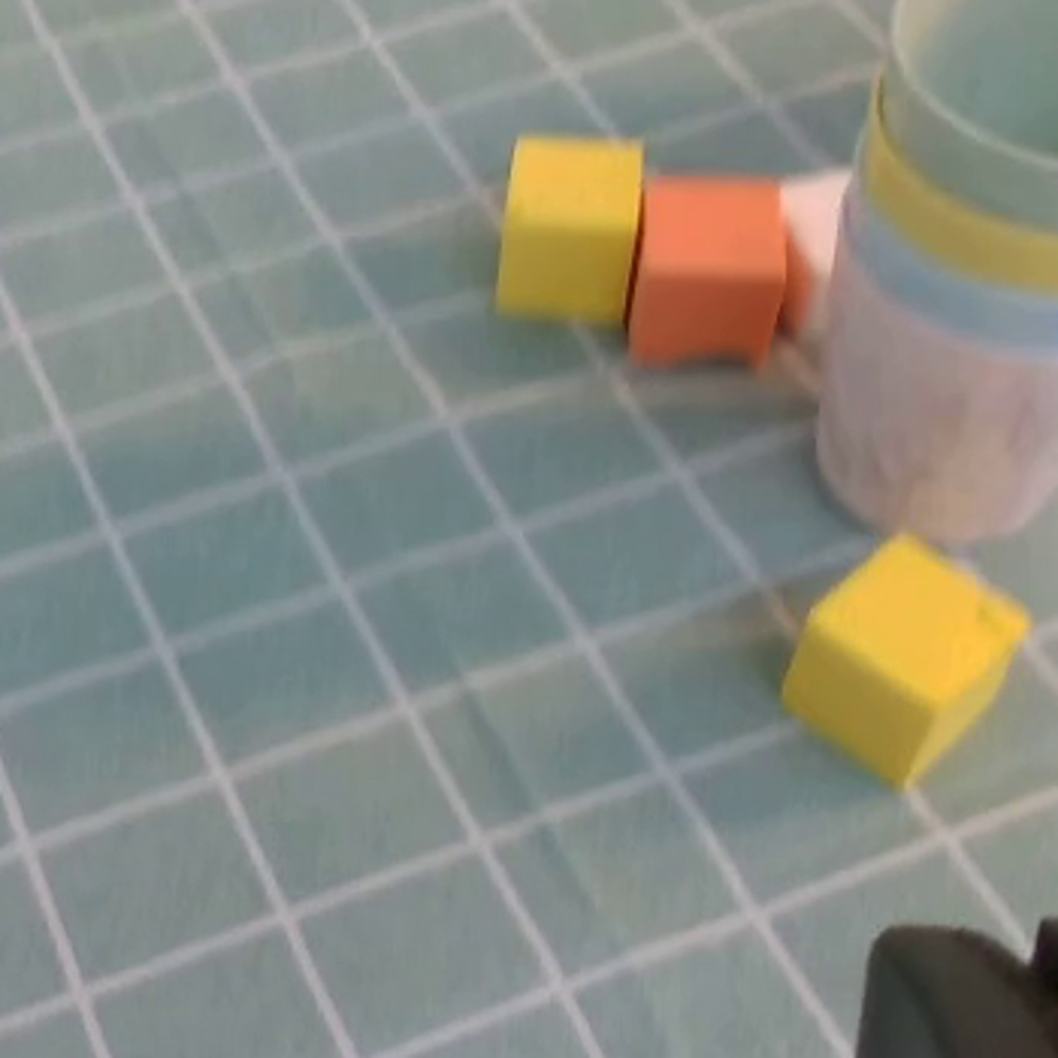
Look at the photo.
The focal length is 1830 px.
[request] Which horizontal direction in the frame leads the yellow block at <908, 648> to the orange block at <711, 264>?
[reply] Left.
[request] In the robot's view, is the orange block at <711, 264> wider than 3 inches? Answer yes or no.
[reply] No.
[request] Compared with 1 inch, is the yellow block at <908, 648> narrower? Answer yes or no.
[reply] No.
